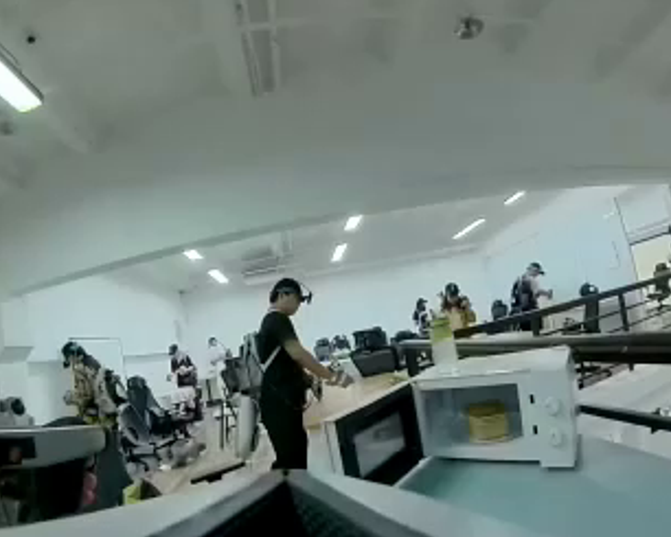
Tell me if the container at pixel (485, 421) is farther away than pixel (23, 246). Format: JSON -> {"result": false}
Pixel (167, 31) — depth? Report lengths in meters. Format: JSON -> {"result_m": 1.873}
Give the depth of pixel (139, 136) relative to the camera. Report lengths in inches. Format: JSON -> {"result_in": 101.4}
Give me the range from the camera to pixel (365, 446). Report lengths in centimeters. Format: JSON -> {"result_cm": 71.6}
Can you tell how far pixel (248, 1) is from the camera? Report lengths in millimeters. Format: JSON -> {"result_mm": 1821}
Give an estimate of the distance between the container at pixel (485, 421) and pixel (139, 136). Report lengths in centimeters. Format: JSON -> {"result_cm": 319.9}
